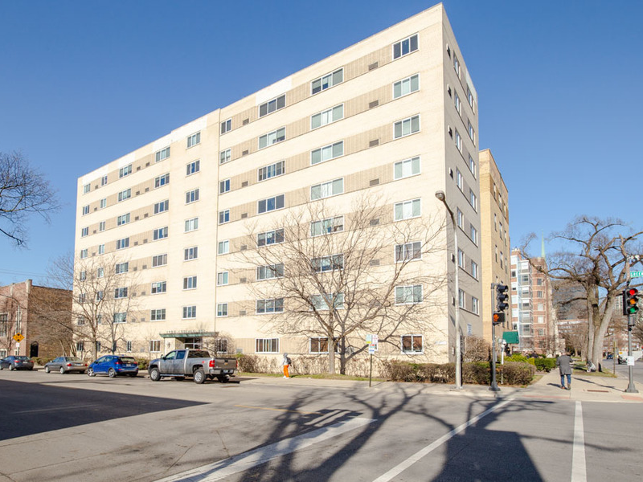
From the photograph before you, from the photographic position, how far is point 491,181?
53.4 meters

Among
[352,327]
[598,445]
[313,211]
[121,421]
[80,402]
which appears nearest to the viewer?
[598,445]

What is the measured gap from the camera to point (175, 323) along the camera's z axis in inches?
1838

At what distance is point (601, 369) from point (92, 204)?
56.3 m

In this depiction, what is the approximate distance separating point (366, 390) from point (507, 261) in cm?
4640

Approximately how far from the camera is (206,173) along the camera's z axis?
46323 mm

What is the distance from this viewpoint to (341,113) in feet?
120

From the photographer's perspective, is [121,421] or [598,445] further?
[121,421]

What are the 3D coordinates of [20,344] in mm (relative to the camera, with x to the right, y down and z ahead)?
(-39185, 13442, 65759)

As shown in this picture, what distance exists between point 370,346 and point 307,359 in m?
12.2

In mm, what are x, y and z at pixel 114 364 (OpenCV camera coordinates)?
(-14282, 8513, 34797)

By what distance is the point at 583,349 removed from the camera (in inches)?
2840

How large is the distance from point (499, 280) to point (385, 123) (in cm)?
2922

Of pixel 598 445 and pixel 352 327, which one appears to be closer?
pixel 598 445

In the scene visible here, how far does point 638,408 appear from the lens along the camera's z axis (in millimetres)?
15833

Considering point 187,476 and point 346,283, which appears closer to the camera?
point 187,476

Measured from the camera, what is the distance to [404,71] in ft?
110

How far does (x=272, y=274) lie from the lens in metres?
38.4

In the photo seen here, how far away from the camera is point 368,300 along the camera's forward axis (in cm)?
3044

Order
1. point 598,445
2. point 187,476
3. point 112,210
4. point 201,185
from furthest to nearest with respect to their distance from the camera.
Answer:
1. point 112,210
2. point 201,185
3. point 598,445
4. point 187,476

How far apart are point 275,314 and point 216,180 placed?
1461cm

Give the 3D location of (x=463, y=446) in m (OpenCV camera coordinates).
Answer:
(2.71, 3.93, 9.58)

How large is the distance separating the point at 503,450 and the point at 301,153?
31566 mm
